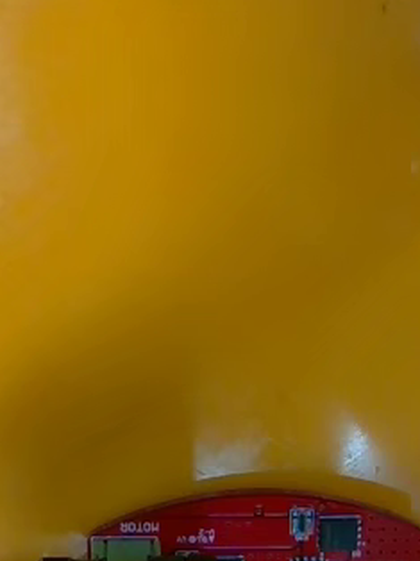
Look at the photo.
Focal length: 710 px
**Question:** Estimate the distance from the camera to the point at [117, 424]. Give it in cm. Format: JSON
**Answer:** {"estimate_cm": 10.1}

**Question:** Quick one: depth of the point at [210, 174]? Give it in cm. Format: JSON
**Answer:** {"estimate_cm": 9.0}

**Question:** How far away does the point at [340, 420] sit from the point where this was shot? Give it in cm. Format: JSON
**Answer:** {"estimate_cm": 10.7}

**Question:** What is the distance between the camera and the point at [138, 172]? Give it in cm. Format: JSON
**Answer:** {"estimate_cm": 8.8}

